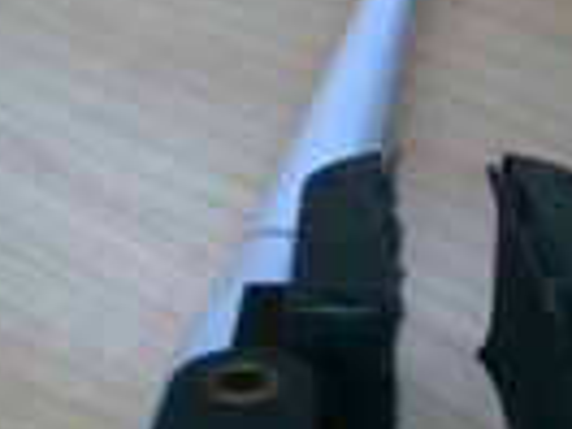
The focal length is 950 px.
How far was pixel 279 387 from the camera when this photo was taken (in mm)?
71

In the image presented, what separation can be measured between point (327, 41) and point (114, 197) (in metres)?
0.04

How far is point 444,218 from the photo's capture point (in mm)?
143

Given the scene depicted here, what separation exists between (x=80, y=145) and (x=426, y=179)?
57 millimetres

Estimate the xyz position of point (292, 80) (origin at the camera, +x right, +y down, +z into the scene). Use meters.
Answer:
(0.001, -0.023, 0.158)

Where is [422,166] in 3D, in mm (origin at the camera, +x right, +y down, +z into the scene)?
(22, -8, 147)

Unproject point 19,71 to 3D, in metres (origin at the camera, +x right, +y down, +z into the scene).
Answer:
(-0.046, -0.025, 0.166)

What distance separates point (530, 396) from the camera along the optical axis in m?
0.09

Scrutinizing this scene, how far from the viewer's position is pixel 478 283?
0.456ft

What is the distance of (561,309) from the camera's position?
0.251ft

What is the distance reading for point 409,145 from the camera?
15.0 cm

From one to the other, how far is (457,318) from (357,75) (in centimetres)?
3.9

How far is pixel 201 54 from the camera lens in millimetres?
163

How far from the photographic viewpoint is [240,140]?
15.5cm

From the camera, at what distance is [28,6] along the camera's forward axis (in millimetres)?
172
